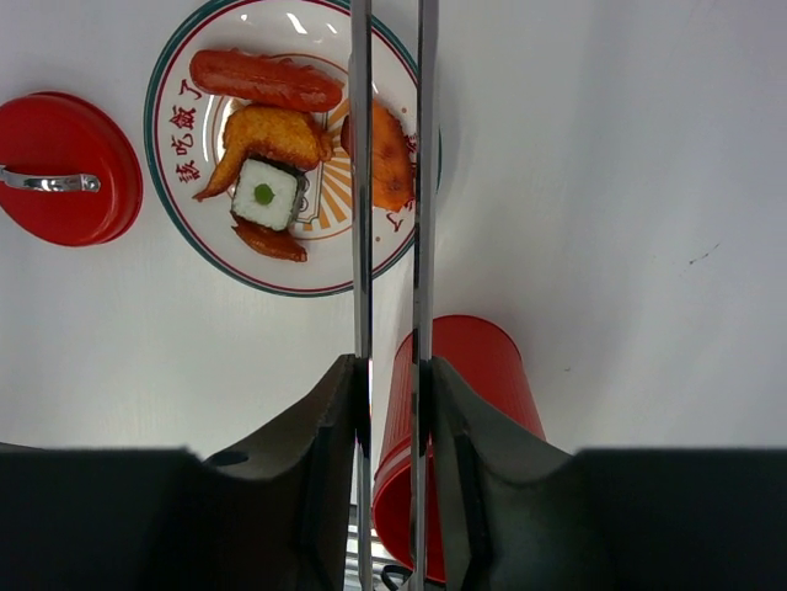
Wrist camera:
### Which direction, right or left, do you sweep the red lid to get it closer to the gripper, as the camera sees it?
Right

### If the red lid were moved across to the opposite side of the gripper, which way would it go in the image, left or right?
Right

